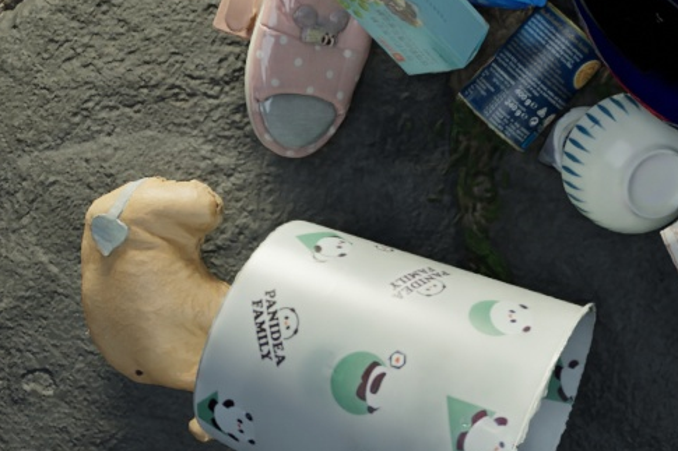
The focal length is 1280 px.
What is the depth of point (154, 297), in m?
1.051
